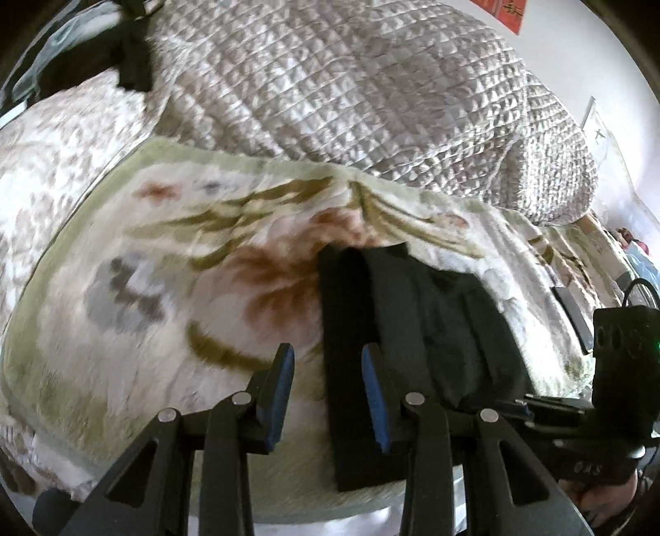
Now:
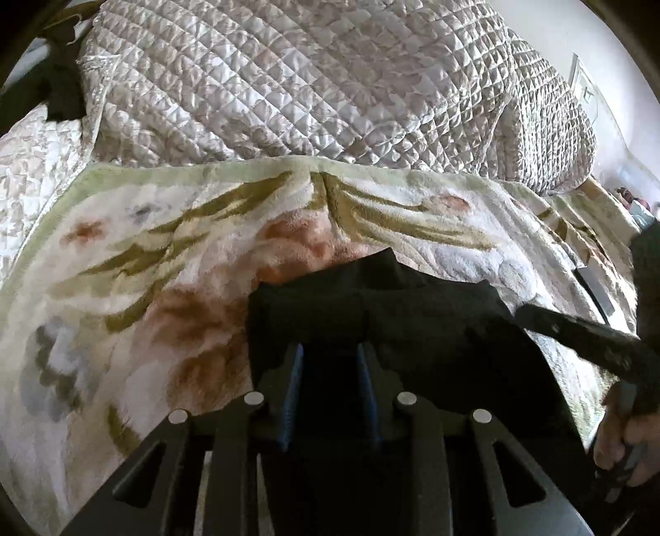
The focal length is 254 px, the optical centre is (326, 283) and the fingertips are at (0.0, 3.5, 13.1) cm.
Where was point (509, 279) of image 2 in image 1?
[491, 281]
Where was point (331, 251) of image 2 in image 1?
[364, 239]
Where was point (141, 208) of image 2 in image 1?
[210, 183]
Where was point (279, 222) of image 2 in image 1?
[327, 213]
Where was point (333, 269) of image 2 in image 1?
[369, 249]
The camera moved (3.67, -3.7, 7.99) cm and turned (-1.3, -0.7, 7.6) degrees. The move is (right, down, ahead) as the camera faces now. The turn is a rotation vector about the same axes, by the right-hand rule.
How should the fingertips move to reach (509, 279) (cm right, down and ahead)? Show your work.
Same point in image 1: (491, 281)
Lens distortion: too large to triangulate
Depth by eye: about 23.4 cm
Right of the camera: about 20.9 cm
Down from the camera: about -0.5 cm
Offset = (right, down, depth) - fingertips = (20.9, -0.5, 23.4) - (0.0, 3.5, 13.1) = (20.9, -4.0, 10.3) cm
Between the fingers? no
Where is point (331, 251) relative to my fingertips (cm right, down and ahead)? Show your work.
Same point in image 1: (364, 239)
Lens distortion: small
Without the rotation = (364, 239) rotated by (1.3, 0.7, -7.6) degrees = (361, 228)
Shift in x = 361 - 331 = 30 px
Pixels from centre = 361 - 326 = 35 px
Depth = (focal length * move right - pixels from centre * move ahead) / shift = (254 * 3.67 - 35 * 7.99) / 30 = (932.18 - 279.65) / 30 = 652.53 / 30 = 21.8 cm
Right of the camera = (x - centre x) * depth / focal length = (331 - 326) * 21.8 / 254 = 0.4 cm
Down from the camera = (y - centre y) * depth / focal length = (251 - 283) * 21.8 / 254 = -2.7 cm
Offset = (right, down, depth) - fingertips = (0.4, -2.7, 21.8) - (0.0, 3.5, 13.1) = (0.4, -6.2, 8.7) cm
Between the fingers? no
